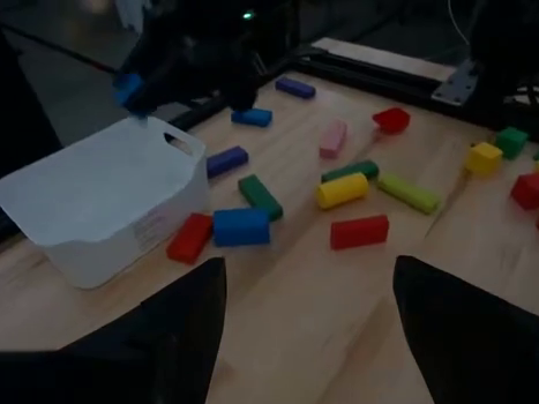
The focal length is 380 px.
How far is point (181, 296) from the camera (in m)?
0.077
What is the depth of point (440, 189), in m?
0.481
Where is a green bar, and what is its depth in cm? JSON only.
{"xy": [252, 188], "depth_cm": 47.2}
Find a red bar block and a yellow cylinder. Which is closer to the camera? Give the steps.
Red bar block: pixel (354, 232), depth ~ 40.7 cm
Yellow cylinder: pixel (344, 189), depth ~ 45.2 cm
Comparison: 40.7 < 45.2
Answer: red bar block
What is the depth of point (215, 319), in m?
0.092
